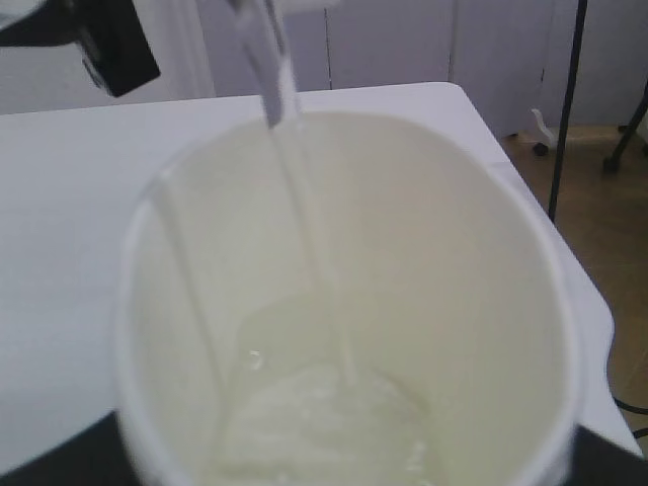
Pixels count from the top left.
Judge whether the surface at (33, 221) lies more than 19 cm away from the camera.
Yes.
Looking at this photo, what's the depth of the surface at (25, 123)?
Close to 61.2 cm.
distance camera the surface at (403, 39)
It's roughly 148.2 cm from the lens.
Work out how far the surface at (630, 263) is from the camera's viewpoint.
Maybe 131.6 cm.
How far away does the surface at (548, 39) sit from the point where this was shot?
Somewhere near 159.6 cm.
Distance of the surface at (384, 108) from the lens?
Around 55.0 cm.
The surface at (18, 192) closer than 35 cm to the lens?
No.
